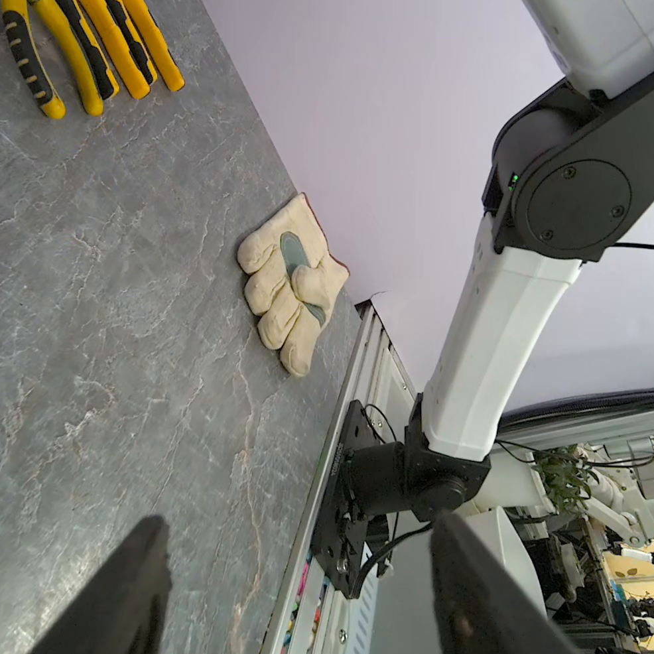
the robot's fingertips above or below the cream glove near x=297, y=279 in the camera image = below
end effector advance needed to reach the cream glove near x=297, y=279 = 37.8 centimetres
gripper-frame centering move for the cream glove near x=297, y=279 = right: 0.6 centimetres, down: 12.7 centimetres
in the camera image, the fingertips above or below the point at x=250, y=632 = above
